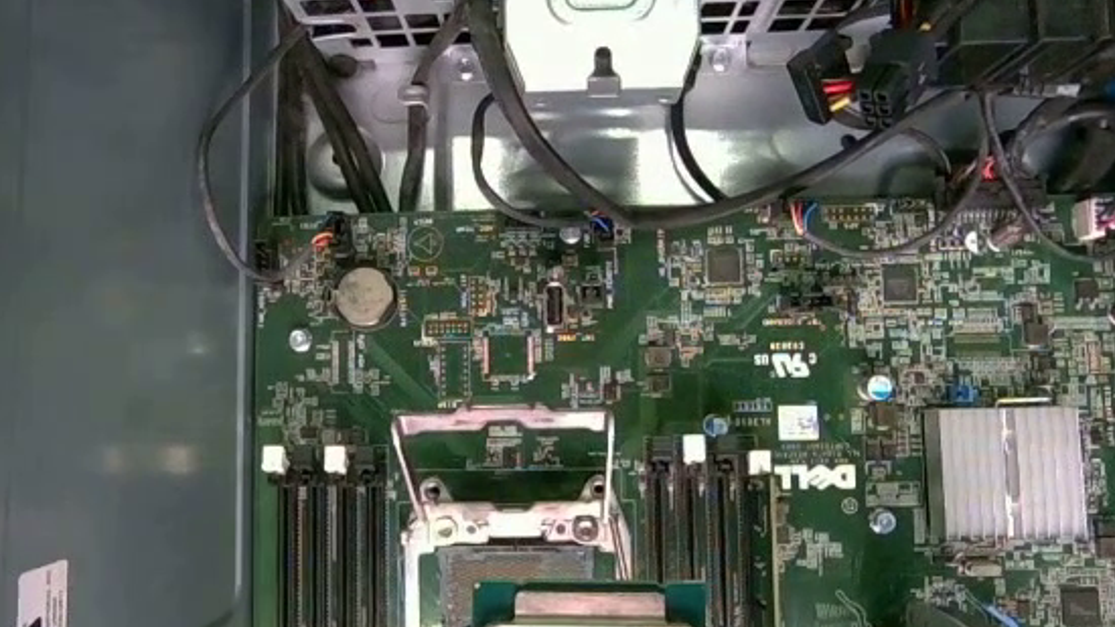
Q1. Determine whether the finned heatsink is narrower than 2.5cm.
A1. no

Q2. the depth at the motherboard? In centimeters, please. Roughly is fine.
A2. 28cm

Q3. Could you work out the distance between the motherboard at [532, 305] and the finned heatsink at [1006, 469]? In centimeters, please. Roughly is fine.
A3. 16cm

